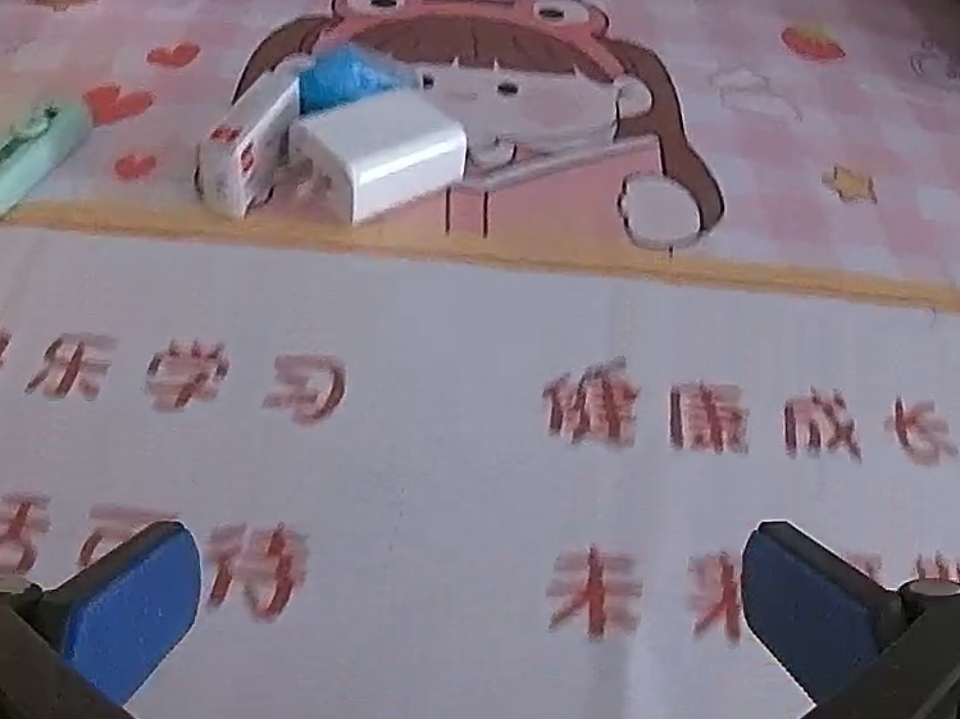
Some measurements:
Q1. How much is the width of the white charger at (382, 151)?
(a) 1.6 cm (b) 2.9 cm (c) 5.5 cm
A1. c

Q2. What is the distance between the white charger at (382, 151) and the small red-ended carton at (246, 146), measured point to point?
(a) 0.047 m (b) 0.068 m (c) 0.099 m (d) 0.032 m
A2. a

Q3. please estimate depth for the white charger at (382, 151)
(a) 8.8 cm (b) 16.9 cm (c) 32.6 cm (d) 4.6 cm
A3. c

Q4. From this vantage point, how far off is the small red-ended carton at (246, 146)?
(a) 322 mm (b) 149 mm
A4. a

